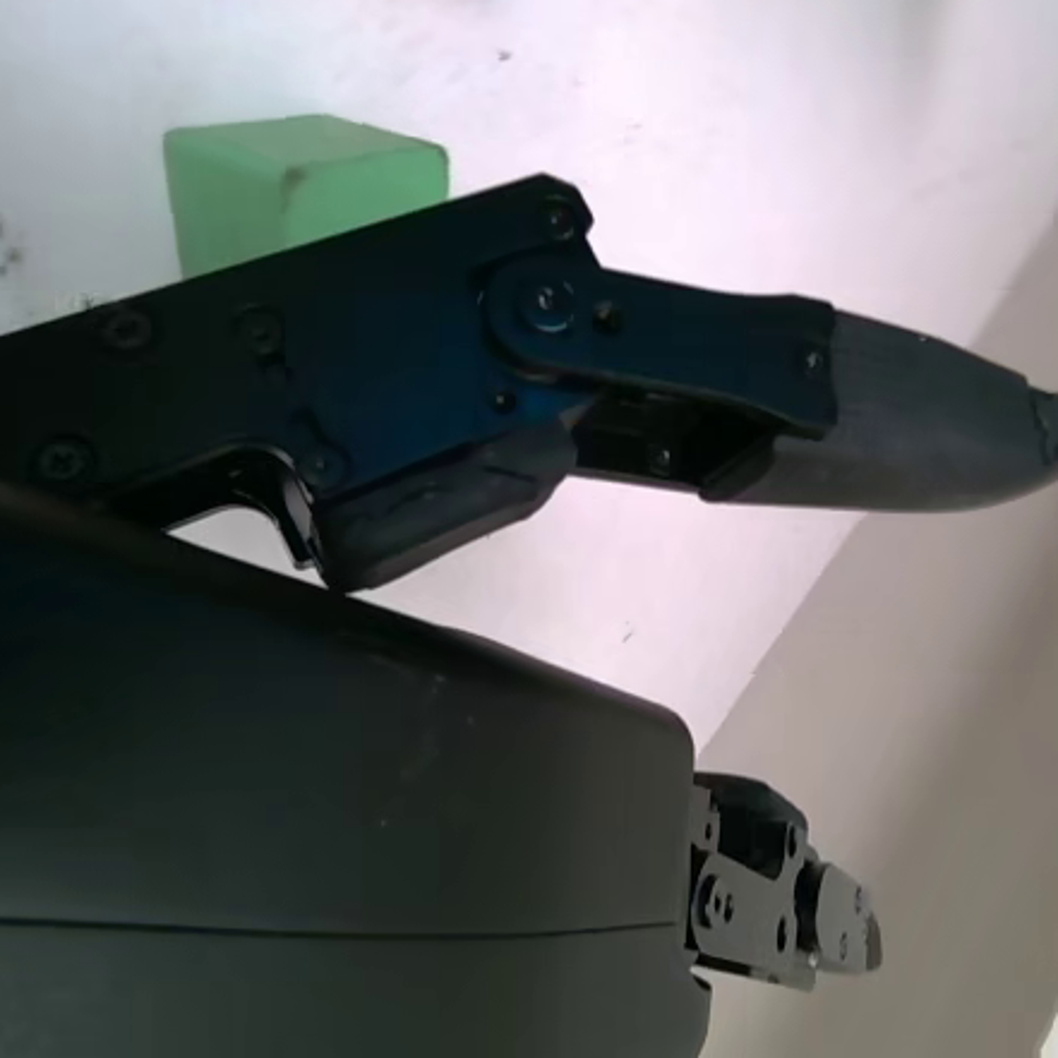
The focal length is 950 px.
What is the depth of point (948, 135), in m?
0.60
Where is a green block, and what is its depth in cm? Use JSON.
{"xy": [260, 188], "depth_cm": 20.1}
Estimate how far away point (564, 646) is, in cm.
46.4
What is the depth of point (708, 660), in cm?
61.5
